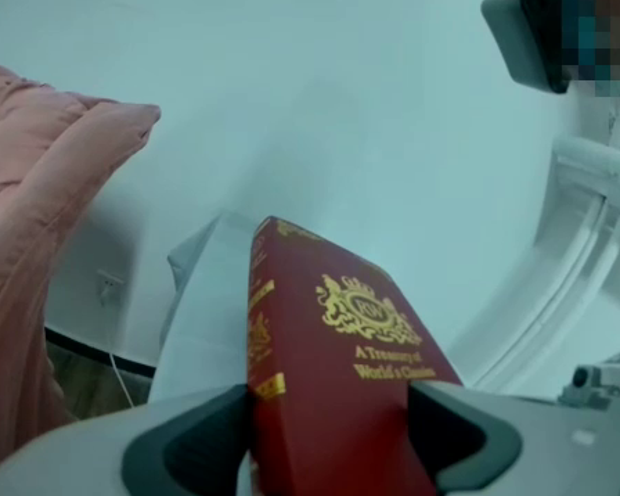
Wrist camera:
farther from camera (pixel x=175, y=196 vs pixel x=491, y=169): pixel x=491, y=169
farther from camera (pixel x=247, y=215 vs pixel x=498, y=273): pixel x=498, y=273
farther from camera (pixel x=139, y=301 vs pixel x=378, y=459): pixel x=139, y=301
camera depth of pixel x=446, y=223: 70.0 cm
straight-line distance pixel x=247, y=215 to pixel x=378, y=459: 52.0 cm
